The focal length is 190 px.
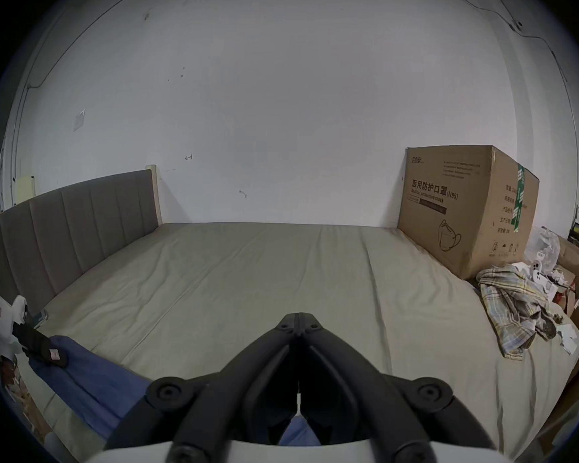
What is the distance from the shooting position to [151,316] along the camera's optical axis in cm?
34.1

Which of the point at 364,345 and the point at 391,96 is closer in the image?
the point at 364,345

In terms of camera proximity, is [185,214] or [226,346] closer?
[226,346]

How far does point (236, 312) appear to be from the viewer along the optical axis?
395 millimetres

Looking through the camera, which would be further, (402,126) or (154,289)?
(402,126)

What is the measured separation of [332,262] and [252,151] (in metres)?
0.71

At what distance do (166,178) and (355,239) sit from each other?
113.0 cm

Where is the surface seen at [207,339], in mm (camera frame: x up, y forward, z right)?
(-212, 314, -166)

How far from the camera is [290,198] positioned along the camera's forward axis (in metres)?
1.02

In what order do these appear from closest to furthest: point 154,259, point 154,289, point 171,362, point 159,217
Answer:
point 171,362 → point 154,289 → point 154,259 → point 159,217

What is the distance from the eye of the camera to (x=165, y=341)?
288 mm

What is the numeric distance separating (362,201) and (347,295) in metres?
0.70

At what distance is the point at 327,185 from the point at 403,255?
542 mm

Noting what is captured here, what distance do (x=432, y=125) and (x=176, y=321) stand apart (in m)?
1.50

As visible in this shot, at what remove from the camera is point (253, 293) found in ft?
1.52

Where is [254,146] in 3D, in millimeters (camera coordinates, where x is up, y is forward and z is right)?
(452, 930, -190)

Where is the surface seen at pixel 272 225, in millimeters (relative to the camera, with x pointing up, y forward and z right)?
(33, 1012, -90)

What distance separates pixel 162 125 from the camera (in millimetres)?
870

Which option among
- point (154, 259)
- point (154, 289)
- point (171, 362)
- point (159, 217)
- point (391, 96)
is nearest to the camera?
point (171, 362)

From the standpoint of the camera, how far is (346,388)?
0.05 metres

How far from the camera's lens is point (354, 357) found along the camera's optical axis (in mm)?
62

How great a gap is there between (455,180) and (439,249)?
304 millimetres

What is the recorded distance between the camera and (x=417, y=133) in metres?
0.86
